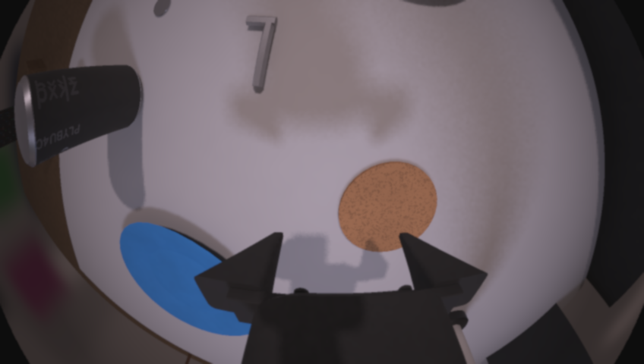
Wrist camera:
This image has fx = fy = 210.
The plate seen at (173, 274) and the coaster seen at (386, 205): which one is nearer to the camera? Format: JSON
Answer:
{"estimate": "coaster"}
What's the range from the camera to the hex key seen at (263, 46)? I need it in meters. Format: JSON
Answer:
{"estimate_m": 0.127}
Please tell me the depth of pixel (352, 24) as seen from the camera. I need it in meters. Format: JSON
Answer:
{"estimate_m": 0.126}
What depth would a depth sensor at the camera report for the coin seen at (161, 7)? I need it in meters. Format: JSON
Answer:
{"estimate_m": 0.107}
